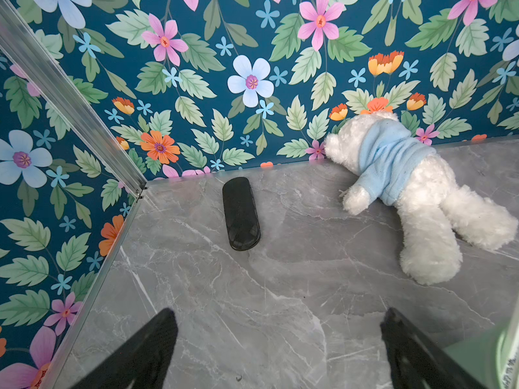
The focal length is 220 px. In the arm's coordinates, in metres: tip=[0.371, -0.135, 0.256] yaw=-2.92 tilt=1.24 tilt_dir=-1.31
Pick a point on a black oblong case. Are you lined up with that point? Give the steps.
Black oblong case: at (241, 213)
Where the gripper would land if it went straight down: (304, 384)
Error right in the image ≈ -0.100 m
Error up in the image ≈ 0.229 m
Image right, in the arm's axes = (cos(yaw), sin(yaw)) = (cos(-2.92), sin(-2.92)) = (-0.976, -0.220)
Image up, in the arm's axes = (-sin(yaw), cos(yaw)) = (0.220, -0.976)
Move = error right × image right + error up × image up = -0.100 × (-0.976, -0.220) + 0.229 × (0.220, -0.976) = (0.148, -0.202) m
Goal = tip + move = (0.371, -0.135) + (0.148, -0.202) = (0.519, -0.337) m
Length of the move = √(0.148² + (-0.202)²) = 0.250 m
Lined up (within 0.02 m)? 0.250 ≥ 0.02, so no
